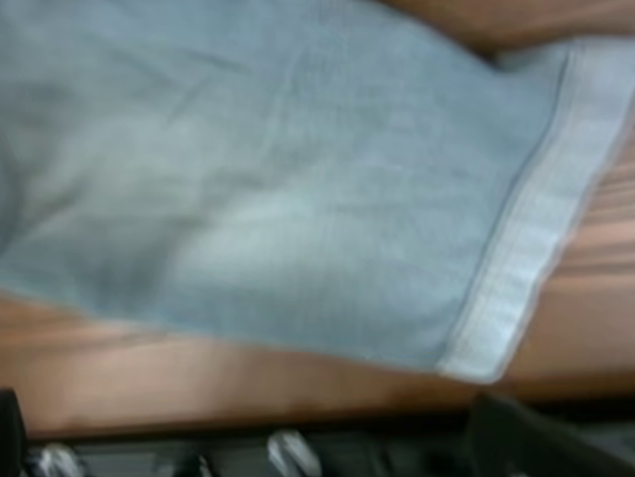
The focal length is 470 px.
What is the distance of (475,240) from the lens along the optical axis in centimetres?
28.0

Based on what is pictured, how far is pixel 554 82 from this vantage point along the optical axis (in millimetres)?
243

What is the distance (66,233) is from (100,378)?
5.12 inches

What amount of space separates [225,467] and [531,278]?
0.866 feet

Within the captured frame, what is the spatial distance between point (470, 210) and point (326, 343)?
12.6 cm

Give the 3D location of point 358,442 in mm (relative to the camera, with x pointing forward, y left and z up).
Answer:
(339, -28, -145)

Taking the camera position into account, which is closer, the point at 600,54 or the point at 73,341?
the point at 600,54

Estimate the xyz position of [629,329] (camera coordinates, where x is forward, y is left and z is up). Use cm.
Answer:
(29.8, -18.0, -5.3)

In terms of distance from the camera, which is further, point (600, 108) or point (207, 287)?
point (207, 287)

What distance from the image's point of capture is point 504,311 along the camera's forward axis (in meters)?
0.298

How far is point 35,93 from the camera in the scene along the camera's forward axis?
259mm

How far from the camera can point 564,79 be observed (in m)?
0.242

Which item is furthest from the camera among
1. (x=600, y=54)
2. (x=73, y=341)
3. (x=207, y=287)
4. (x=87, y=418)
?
(x=87, y=418)

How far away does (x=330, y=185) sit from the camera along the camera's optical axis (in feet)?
0.890

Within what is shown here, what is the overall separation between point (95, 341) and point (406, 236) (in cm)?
23.9

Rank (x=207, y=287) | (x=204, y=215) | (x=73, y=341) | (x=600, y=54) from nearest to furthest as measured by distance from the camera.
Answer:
(x=600, y=54)
(x=204, y=215)
(x=207, y=287)
(x=73, y=341)

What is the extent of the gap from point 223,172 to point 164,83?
2.31 inches

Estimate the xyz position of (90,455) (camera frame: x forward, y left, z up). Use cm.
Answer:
(37.7, 19.3, -18.5)

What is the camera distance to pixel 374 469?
334 millimetres

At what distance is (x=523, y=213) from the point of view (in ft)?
0.890

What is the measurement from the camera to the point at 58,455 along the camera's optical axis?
14.85 inches

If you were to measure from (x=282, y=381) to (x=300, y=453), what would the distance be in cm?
5.7
